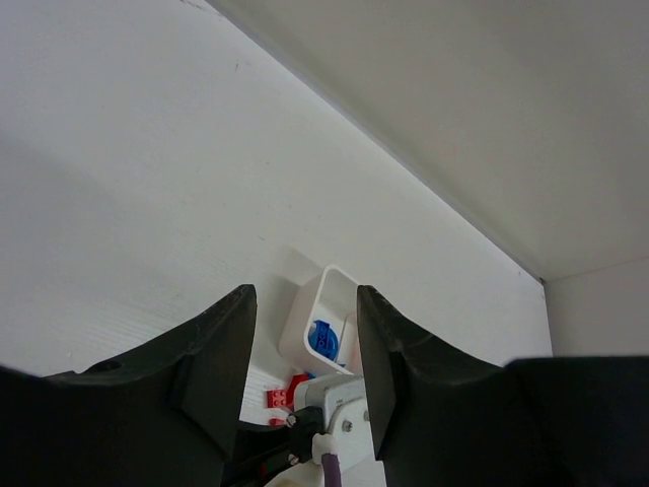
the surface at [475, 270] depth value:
28.3 in
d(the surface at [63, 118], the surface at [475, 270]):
25.3 in
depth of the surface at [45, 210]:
12.2 in
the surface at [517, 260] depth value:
33.6 in
